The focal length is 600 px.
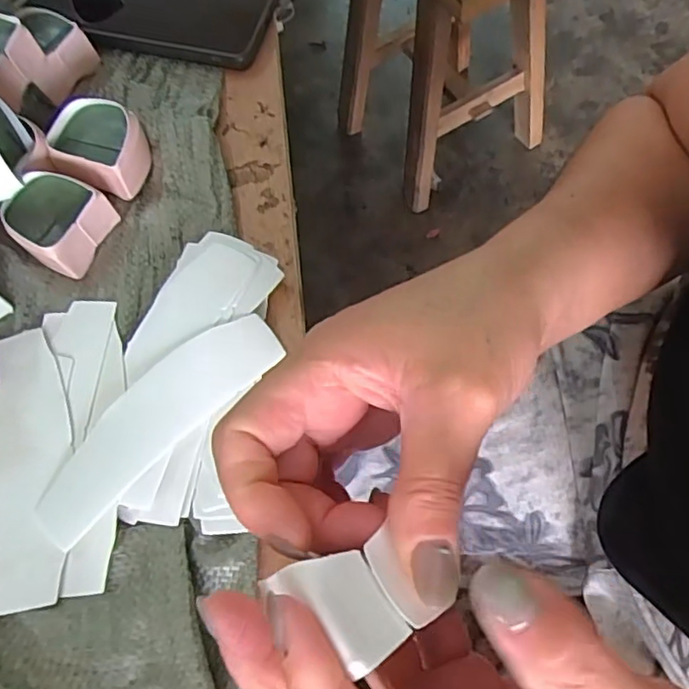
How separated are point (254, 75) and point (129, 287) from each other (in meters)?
0.163

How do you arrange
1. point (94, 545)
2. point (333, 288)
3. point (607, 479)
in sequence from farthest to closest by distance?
point (333, 288) > point (607, 479) > point (94, 545)

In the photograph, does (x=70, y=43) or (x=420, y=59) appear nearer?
(x=70, y=43)

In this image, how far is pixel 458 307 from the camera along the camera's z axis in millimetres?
188

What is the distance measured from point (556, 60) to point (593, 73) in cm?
7.8

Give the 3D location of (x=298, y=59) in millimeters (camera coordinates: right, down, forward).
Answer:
(-107, -660, 1384)

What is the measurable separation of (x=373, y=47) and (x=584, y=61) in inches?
18.33

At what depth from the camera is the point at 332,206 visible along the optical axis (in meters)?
1.137

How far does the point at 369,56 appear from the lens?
1109 mm

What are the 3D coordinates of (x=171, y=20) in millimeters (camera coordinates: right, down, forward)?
(-140, -262, 484)

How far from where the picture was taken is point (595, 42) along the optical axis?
1246 mm

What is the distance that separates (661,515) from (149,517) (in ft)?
0.863

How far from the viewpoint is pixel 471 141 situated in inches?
46.19

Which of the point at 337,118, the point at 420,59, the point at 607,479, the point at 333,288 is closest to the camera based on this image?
the point at 607,479

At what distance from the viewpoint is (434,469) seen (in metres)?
0.175

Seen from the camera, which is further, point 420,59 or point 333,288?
point 333,288

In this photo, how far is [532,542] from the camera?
0.406m

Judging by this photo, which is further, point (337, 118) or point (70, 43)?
point (337, 118)

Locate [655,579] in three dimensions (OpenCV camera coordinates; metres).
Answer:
(0.165, 0.125, 0.318)

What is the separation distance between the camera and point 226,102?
37.2cm

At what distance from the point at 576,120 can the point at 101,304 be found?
112.2cm

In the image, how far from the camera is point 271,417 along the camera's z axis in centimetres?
18.1

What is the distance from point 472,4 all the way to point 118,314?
0.665 m
